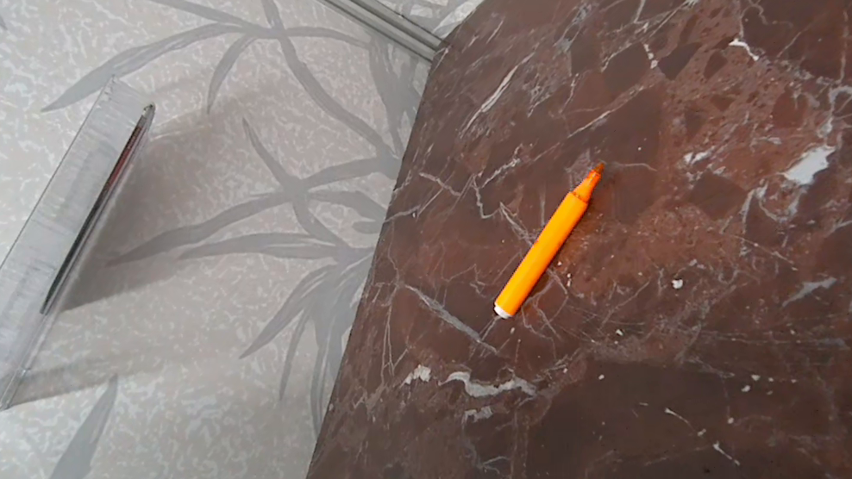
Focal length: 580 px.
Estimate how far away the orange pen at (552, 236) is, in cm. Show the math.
Actual size ~ 12.3 cm
Endpoints: (499, 315), (602, 163)
Apparent size = sqrt((602 - 499)**2 + (315 - 163)**2) = 184 px
Depth = focal length * actual size / apparent size = 580 * 12.3 / 184 = 38.8 cm
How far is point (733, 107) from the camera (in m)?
0.319
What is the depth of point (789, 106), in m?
0.287
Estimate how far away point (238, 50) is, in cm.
82.7
